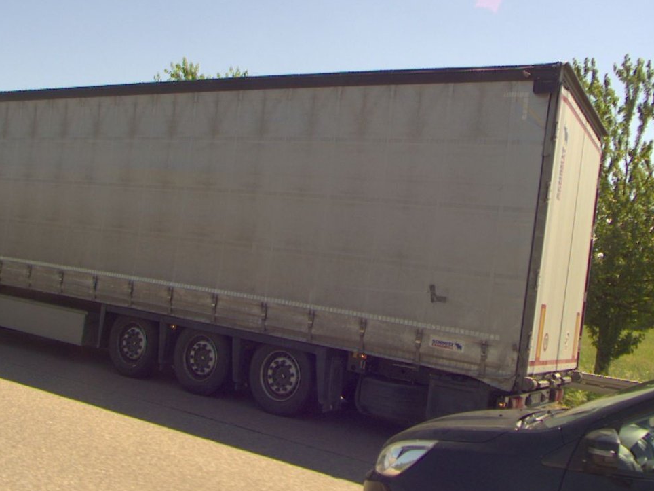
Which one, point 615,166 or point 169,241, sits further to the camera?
point 169,241

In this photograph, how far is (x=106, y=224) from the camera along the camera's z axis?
9.90 metres

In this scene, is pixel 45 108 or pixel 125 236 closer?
pixel 125 236

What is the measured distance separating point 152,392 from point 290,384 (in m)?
1.93

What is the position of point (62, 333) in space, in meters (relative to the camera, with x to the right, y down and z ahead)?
(-4.04, 1.29, 10.22)

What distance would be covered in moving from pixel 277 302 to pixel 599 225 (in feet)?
12.3

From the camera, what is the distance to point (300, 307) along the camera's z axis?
7941 mm

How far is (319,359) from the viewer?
25.5ft

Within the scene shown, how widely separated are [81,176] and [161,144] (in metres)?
1.66

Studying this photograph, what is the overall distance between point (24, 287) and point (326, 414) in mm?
5878

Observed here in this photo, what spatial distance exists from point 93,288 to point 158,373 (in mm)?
1733

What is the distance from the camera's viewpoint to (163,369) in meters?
9.11

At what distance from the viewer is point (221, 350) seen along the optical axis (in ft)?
28.7

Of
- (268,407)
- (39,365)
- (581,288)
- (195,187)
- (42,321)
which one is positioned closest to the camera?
(581,288)

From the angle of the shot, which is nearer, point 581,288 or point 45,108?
point 581,288

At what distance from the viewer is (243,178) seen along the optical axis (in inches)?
339

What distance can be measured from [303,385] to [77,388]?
282cm

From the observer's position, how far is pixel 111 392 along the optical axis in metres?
8.21

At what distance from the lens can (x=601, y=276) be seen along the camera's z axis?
6.22 m

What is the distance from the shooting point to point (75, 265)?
10.2 meters

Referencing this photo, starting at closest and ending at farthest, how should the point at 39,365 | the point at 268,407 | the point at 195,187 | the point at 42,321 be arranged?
the point at 268,407
the point at 195,187
the point at 39,365
the point at 42,321

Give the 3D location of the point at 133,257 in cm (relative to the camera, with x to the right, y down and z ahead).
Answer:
(-273, 16, 950)

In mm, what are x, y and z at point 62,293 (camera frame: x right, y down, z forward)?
(-4038, 713, 10235)
